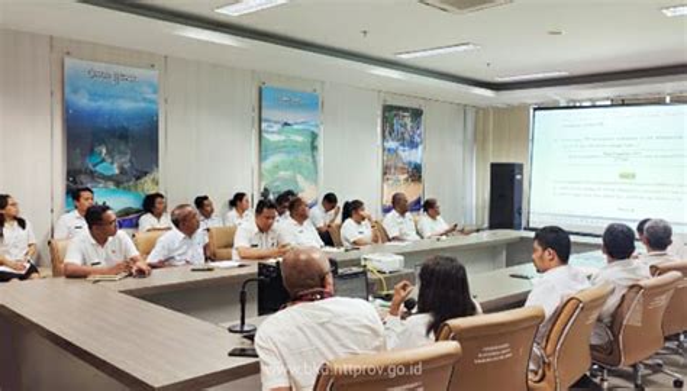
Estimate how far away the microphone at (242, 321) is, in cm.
245.7
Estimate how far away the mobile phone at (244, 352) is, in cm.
210.2
